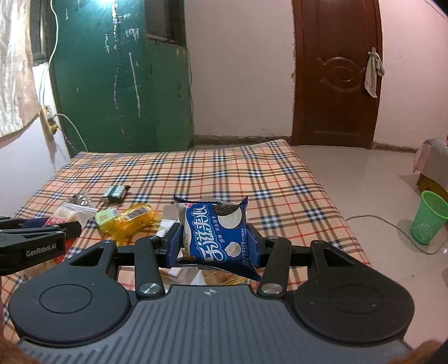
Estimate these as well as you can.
Query: Edge to edge, how wide is the orange-yellow wrapped snack at pixel (131,220)? (in cm) Reply in plain English.
Result: From the image, the width of the orange-yellow wrapped snack at pixel (131,220) is estimated at 5 cm.
Query: What's the distance from my viewpoint to the orange-yellow wrapped snack at pixel (131,220)? (in cm) Reply in plain English.
Result: In camera coordinates, the orange-yellow wrapped snack at pixel (131,220) has a depth of 36 cm.
Query: What's the range from the camera to the blue sandwich-biscuit packet at pixel (217,234)? (in cm) Reply in plain English.
Result: The camera is separated from the blue sandwich-biscuit packet at pixel (217,234) by 12 cm.
